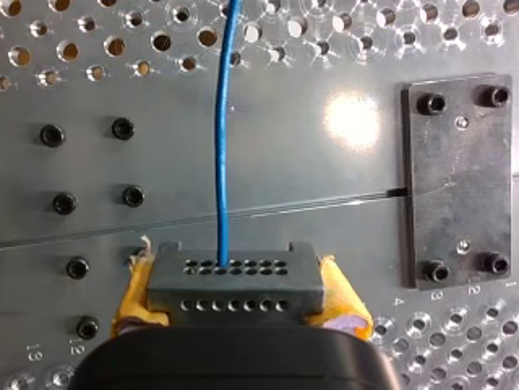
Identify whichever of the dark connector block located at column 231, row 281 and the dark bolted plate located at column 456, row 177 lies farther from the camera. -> The dark bolted plate.
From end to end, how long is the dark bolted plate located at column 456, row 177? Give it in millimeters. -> 100 millimeters.
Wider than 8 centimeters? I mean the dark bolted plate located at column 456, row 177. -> No.
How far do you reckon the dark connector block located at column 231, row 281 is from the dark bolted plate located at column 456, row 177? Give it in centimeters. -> 16.3 centimeters.
